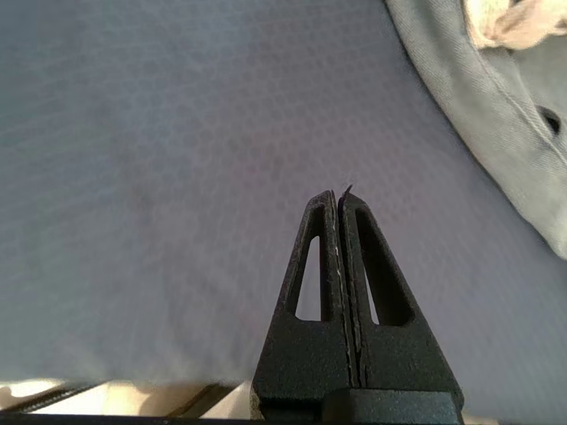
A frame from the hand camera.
Which is nearer to us in this shot, the spot at pixel (x=544, y=208) or the spot at pixel (x=449, y=45)? Answer in JSON.
Answer: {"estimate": "spot at pixel (x=449, y=45)"}
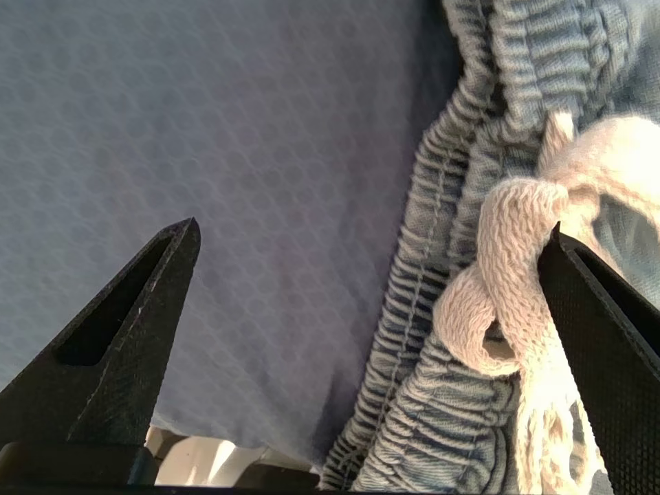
Which is nearer to us in this shot, the spot at pixel (x=91, y=338) or the spot at pixel (x=485, y=347)? Answer in JSON.
Answer: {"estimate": "spot at pixel (x=91, y=338)"}
